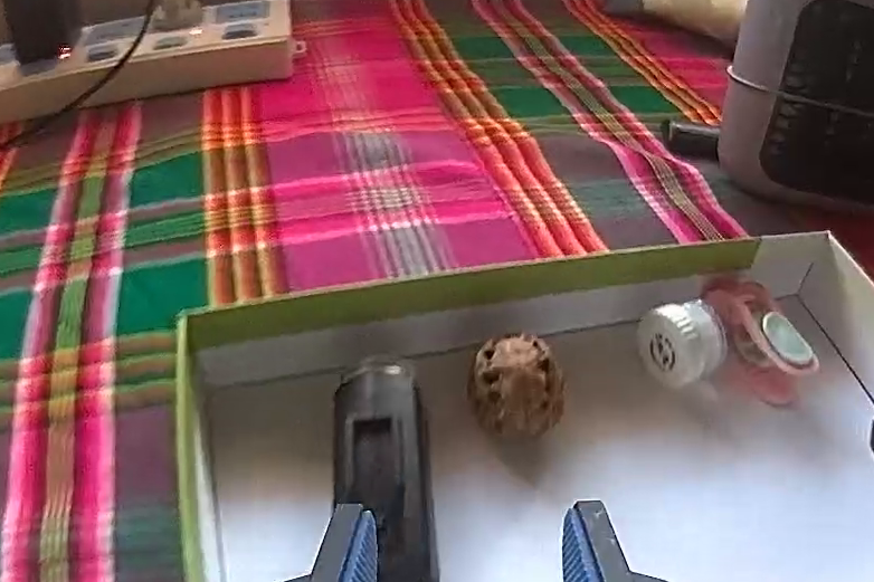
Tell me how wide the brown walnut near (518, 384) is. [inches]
My estimate is 1 in.

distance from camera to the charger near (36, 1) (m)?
It's 0.30 m away.

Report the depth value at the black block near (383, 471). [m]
Its depth is about 0.18 m.

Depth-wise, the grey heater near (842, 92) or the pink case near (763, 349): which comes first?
It looks like the pink case is nearer.

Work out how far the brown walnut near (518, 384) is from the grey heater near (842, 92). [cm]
The distance is about 21 cm.

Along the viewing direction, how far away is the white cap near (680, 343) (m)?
Close to 0.22 m.

